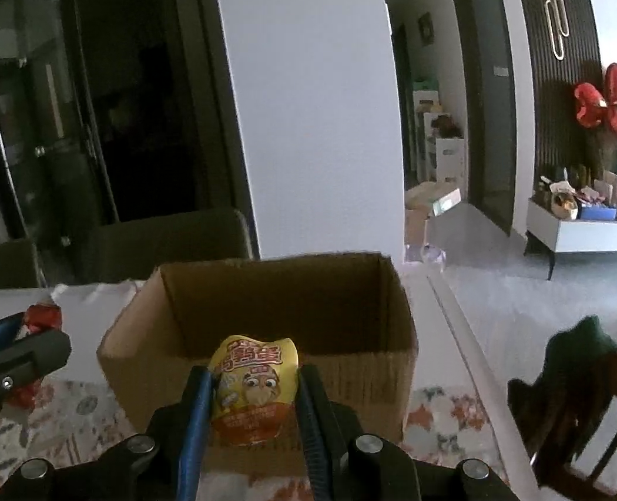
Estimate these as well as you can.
Depth estimate for the spot at (48,241), please. Answer in metres. 1.62m.
Depth estimate for the spot at (133,420), please. Answer in metres. 0.26m.
Depth estimate for the spot at (244,207), please. Answer in metres. 1.40m.
Depth estimate for the spot at (217,49), please. Answer in metres. 1.15m.
Depth estimate for the spot at (419,394), please. Answer in metres. 0.36m.
